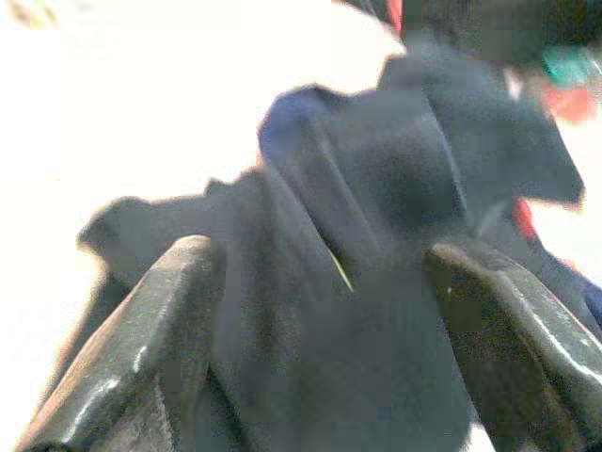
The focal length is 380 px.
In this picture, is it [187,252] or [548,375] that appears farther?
[187,252]

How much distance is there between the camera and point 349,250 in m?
0.164

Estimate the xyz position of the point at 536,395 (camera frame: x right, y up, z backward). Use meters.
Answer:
(0.037, -0.027, -0.061)

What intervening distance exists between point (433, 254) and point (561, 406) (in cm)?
3.7

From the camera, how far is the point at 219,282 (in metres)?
0.084

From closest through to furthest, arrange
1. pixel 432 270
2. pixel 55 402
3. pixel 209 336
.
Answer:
pixel 55 402, pixel 209 336, pixel 432 270

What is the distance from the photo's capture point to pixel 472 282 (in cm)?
7.7

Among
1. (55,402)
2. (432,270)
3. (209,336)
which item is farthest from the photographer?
(432,270)

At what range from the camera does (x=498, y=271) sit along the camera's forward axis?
6.8 centimetres

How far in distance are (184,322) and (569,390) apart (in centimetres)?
6.2

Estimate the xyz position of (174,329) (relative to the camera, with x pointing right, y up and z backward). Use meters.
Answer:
(-0.022, -0.018, -0.065)

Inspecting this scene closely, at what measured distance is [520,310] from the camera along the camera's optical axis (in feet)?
0.217

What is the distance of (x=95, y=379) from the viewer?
0.177 ft

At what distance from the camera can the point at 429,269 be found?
0.320 ft

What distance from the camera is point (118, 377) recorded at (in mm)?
55

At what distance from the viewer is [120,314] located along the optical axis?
65mm

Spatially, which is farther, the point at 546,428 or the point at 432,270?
the point at 432,270

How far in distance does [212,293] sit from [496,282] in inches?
2.26

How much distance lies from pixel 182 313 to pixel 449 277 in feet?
0.193

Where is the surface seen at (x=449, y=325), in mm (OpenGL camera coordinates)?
(35, -24, -92)

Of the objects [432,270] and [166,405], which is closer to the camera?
[166,405]

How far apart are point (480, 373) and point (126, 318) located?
0.064 m

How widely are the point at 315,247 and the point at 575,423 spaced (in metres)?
0.113
